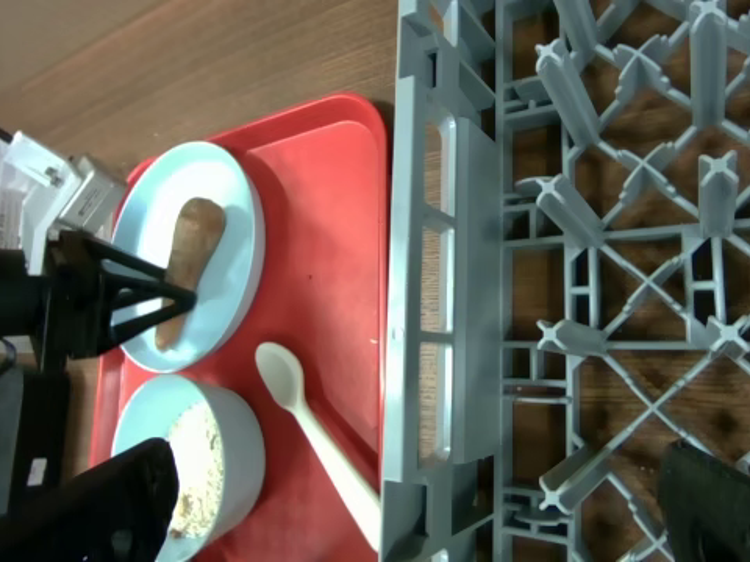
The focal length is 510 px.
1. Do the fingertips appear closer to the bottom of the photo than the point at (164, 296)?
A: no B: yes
B
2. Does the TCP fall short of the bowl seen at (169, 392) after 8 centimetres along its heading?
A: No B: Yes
B
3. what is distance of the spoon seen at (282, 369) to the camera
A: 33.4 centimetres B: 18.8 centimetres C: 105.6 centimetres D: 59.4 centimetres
A
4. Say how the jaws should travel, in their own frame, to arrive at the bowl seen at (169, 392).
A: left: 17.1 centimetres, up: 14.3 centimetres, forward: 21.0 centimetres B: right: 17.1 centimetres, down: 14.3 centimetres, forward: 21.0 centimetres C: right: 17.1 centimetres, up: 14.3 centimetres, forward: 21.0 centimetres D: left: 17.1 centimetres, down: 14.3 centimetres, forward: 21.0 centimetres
D
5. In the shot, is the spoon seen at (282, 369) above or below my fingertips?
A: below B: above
B
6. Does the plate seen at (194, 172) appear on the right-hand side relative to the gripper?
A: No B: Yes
A
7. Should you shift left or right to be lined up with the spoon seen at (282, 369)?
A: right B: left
B
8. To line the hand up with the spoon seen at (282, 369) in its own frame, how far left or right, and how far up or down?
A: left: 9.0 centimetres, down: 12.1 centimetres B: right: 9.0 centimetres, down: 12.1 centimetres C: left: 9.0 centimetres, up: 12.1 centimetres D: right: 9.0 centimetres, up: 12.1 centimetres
A
